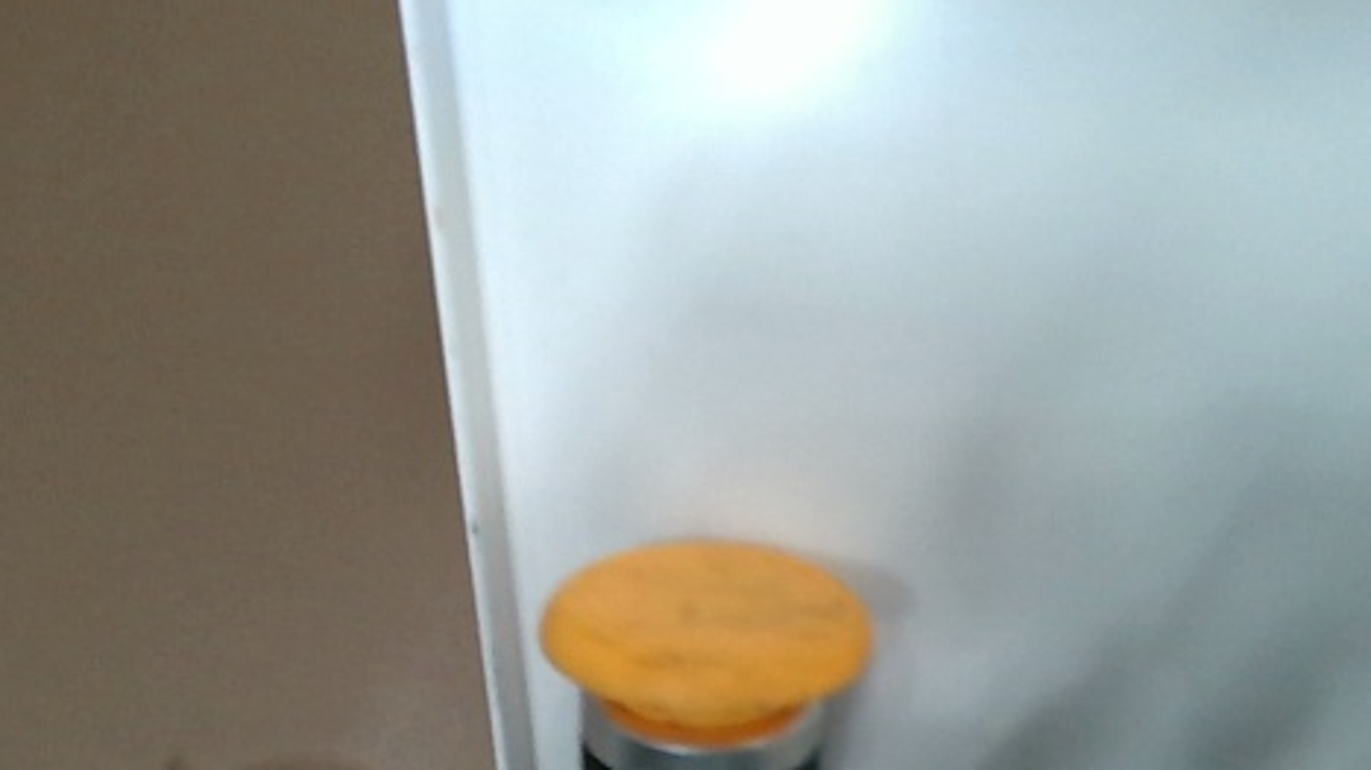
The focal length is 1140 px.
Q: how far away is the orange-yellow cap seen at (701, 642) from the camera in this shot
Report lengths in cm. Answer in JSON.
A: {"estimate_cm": 16.3}
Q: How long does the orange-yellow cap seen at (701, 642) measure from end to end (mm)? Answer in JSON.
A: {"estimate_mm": 48}
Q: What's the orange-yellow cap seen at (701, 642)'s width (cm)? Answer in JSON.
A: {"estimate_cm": 3.1}
